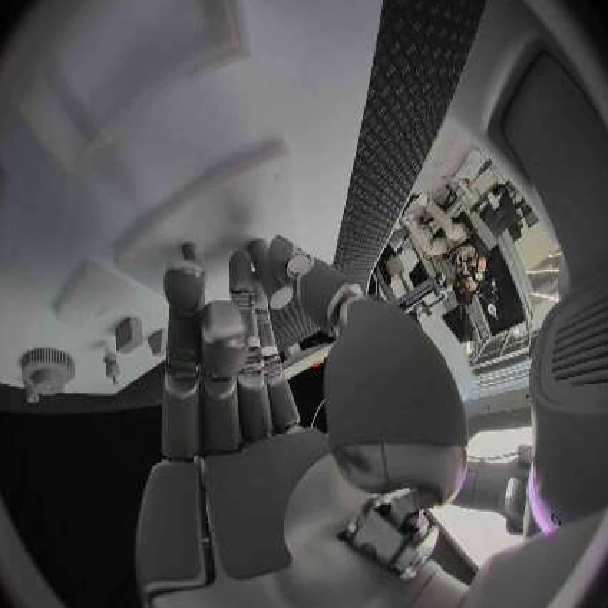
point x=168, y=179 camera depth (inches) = 2.8
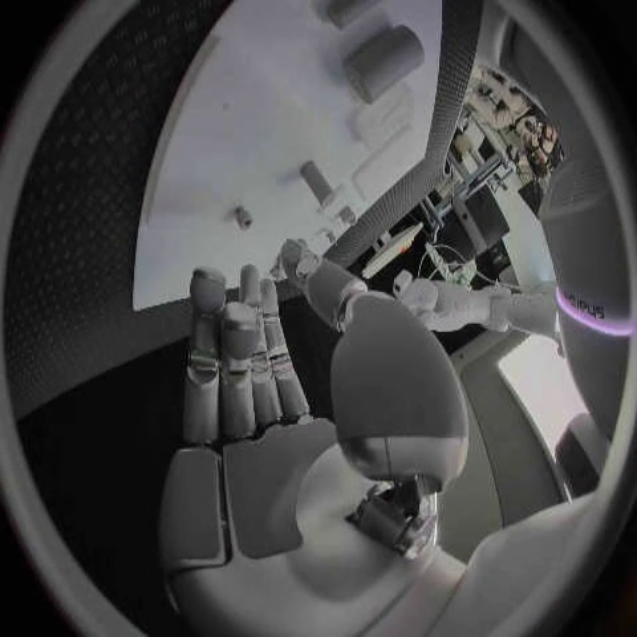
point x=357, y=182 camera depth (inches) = 9.4
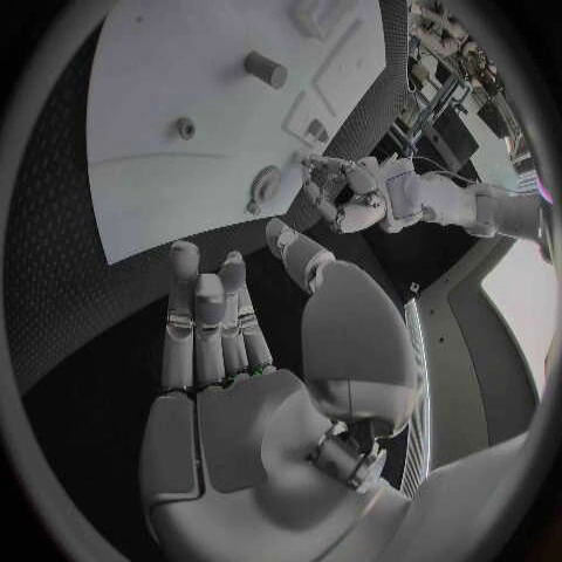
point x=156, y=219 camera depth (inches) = 5.7
